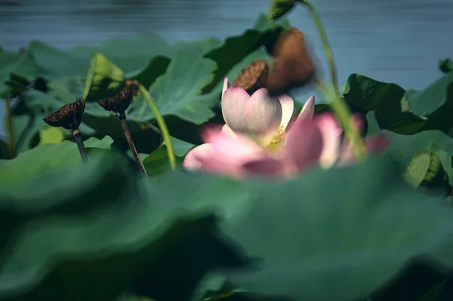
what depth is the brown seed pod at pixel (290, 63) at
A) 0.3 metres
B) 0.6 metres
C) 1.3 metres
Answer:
C) 1.3 metres
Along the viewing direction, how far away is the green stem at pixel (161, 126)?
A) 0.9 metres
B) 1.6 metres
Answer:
B) 1.6 metres
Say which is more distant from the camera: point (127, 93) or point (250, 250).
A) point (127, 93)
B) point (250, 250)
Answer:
A) point (127, 93)
